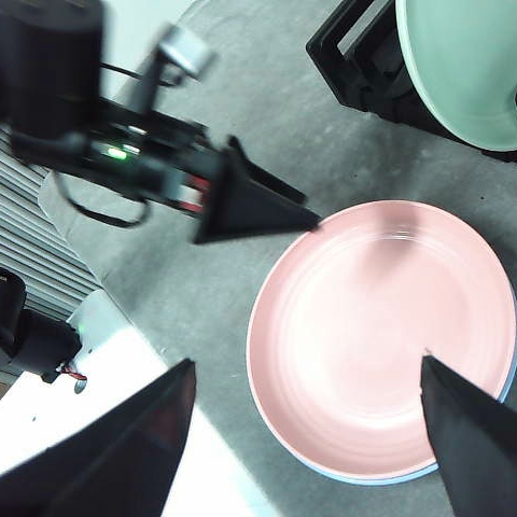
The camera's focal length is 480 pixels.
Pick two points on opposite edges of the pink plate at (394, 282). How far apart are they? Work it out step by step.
Real size ≈ 20.1 cm
Edges: (278, 439), (479, 235)
Size in pixels = sqrt((479 - 278)^2 + (439 - 235)^2) = 286 px
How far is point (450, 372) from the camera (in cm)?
11.0
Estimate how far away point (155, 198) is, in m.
0.321
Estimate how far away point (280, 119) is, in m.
0.562
